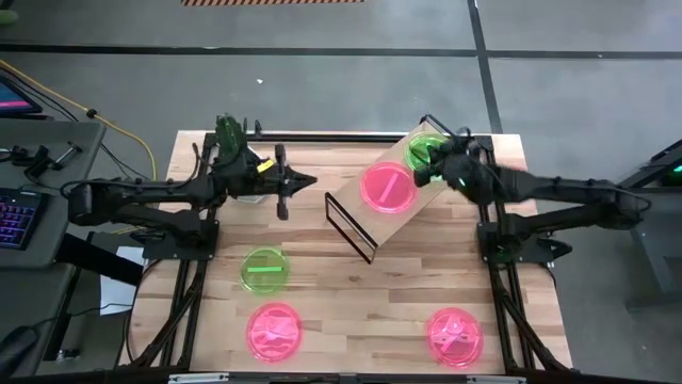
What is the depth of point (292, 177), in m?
0.819
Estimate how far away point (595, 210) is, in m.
0.747
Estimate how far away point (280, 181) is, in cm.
81.2
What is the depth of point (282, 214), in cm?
78.1
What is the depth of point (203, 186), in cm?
78.3
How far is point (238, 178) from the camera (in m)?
0.745
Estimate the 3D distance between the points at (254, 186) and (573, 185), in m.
0.686
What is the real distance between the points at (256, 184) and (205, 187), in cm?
11.6
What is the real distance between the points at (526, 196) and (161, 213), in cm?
85.1
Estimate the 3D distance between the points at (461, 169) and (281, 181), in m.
0.415
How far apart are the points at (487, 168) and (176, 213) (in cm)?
77.4
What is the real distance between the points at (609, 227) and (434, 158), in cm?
40.2
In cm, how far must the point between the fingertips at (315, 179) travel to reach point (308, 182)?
2.2
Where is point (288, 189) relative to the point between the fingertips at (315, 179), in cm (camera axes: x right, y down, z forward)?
-6.2, 2.4, -3.7
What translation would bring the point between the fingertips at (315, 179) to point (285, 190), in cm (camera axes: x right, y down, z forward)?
-7.1, 2.6, -3.0
